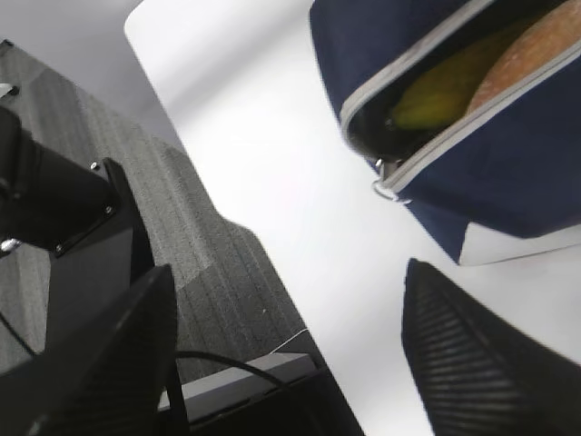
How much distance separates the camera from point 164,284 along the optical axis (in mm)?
108

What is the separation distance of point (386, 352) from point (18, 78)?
281.4 cm

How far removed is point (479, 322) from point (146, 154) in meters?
1.81

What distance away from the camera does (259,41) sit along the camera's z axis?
54.6 centimetres

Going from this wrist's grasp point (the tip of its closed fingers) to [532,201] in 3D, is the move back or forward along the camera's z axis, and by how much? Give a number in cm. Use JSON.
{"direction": "forward", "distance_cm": 7.7}

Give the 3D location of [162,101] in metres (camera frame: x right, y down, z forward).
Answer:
(-0.172, -0.132, 0.590)

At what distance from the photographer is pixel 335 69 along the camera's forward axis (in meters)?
0.26

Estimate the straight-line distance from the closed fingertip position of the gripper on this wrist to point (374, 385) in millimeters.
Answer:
255

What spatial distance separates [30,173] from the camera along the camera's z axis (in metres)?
0.43

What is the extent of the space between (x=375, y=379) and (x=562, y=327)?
0.14 metres

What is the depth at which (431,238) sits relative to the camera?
360 mm

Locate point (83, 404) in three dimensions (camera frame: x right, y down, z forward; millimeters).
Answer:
(-32, 31, 69)

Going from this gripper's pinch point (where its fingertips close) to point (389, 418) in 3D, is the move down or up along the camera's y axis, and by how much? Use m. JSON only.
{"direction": "down", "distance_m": 0.133}

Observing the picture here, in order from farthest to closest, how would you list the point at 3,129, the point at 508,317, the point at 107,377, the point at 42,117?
1. the point at 42,117
2. the point at 3,129
3. the point at 508,317
4. the point at 107,377

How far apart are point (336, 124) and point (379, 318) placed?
194mm

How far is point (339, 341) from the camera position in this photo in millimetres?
365

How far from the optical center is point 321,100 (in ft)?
1.53

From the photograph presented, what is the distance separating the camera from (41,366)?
74 millimetres

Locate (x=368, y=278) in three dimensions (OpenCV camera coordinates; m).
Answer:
(0.063, 0.065, 0.374)

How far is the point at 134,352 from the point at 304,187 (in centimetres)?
35.1

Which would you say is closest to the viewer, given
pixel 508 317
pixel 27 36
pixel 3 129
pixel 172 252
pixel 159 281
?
pixel 159 281

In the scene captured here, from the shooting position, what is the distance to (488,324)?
8.6 cm

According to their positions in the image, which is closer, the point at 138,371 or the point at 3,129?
the point at 138,371

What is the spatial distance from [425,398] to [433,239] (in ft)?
0.86

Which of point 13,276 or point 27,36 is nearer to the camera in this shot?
point 27,36

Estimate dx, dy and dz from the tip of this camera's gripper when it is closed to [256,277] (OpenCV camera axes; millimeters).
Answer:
(-108, 203, 1217)

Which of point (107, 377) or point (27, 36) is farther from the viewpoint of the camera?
point (27, 36)
